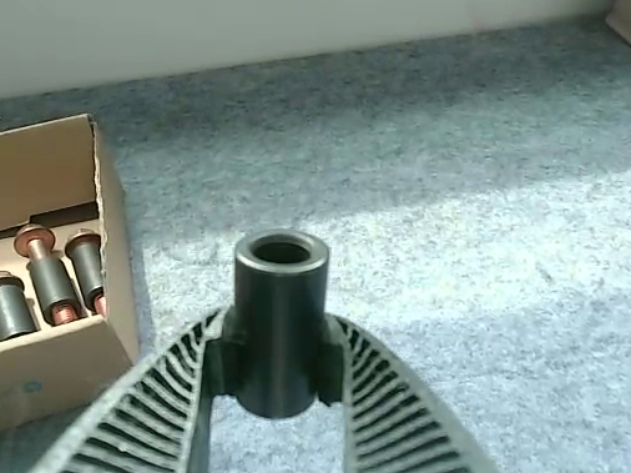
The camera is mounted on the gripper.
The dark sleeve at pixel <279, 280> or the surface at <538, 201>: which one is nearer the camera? Of the dark sleeve at pixel <279, 280> and the surface at <538, 201>, the one in front from the camera's view is the dark sleeve at pixel <279, 280>.
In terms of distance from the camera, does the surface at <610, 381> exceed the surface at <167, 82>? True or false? False
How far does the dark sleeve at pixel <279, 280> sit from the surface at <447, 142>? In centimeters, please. The distance separating the surface at <447, 142> and the dark sleeve at pixel <279, 280> is roughly 29 centimeters.
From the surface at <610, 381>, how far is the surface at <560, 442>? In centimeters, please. Taking depth into account, the surface at <610, 381> and the surface at <560, 442> are 4 centimeters apart.
